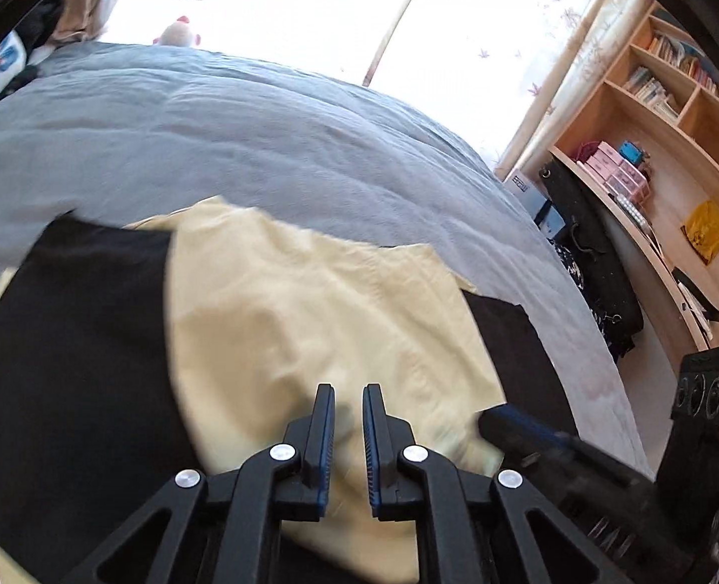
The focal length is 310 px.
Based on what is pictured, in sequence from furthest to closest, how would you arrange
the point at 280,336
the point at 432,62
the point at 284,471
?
the point at 432,62 → the point at 280,336 → the point at 284,471

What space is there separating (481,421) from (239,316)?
13.7 centimetres

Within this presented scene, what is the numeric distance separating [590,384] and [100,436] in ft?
2.115

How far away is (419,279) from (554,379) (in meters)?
0.230

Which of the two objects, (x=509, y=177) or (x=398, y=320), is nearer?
(x=398, y=320)

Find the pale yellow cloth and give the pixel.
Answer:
(306, 317)

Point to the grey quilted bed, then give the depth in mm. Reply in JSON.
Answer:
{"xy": [296, 142], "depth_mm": 417}

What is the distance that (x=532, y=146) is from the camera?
3.780 feet

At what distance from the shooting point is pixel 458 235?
0.472m

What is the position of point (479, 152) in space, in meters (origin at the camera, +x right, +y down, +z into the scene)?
(0.523, -0.613, 1.166)

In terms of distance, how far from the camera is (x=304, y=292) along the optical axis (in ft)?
0.621

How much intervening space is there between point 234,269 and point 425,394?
0.143 m

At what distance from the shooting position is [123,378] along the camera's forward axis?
0.127 meters

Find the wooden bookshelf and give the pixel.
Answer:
(657, 127)

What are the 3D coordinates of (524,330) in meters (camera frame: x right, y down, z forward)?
(0.215, 0.046, 0.355)

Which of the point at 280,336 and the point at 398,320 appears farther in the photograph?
the point at 398,320

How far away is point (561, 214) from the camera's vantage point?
1.004 meters

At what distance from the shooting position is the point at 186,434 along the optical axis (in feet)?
0.413

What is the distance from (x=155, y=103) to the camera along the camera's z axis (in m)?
0.346

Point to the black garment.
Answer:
(76, 367)

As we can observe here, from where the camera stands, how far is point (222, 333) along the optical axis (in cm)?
14.9
